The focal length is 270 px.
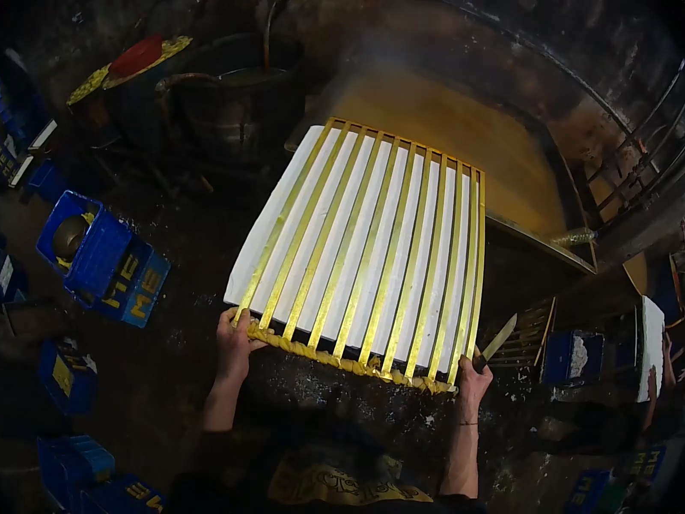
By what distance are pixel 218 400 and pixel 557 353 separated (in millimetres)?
1795

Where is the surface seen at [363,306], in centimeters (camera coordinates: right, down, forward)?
(3.9, 9.2, 49.1)

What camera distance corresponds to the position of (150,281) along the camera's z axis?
1232mm

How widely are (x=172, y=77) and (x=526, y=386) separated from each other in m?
2.565

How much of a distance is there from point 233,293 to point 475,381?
49.0 cm

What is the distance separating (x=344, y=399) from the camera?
122.2 centimetres

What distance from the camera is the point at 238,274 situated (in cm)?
48.2

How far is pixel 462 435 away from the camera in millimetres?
368

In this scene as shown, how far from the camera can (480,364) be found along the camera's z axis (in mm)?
451

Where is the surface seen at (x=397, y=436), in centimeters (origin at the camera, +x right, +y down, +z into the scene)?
(31.8, 99.3, 119.5)

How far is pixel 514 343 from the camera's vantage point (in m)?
1.405

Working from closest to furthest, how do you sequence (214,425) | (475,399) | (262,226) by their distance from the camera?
(214,425) < (475,399) < (262,226)

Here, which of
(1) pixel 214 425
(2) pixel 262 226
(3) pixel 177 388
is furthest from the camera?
(3) pixel 177 388

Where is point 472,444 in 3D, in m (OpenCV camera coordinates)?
(0.243, 0.341, 0.349)

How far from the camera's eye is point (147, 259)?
46.24 inches

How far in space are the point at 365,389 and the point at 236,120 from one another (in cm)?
142.8

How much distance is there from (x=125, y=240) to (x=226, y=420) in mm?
1064

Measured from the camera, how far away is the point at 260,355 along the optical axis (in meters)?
1.327

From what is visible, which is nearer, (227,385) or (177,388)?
(227,385)

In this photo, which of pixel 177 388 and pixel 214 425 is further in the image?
pixel 177 388

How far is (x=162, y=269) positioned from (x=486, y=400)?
217.1 centimetres

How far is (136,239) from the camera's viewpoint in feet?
3.499

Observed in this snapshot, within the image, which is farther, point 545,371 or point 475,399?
point 545,371
